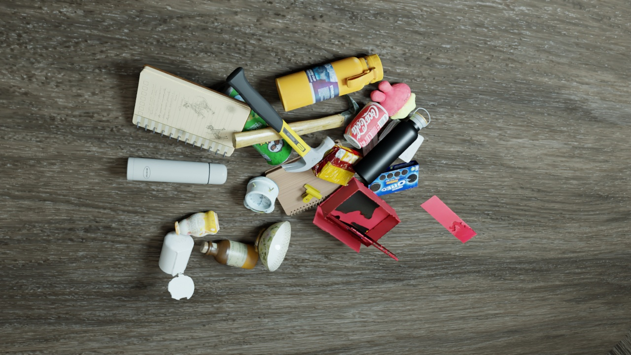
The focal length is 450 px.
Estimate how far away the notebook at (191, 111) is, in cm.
95.7
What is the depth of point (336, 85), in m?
0.964
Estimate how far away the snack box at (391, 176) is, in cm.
126.7
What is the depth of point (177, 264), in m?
1.150
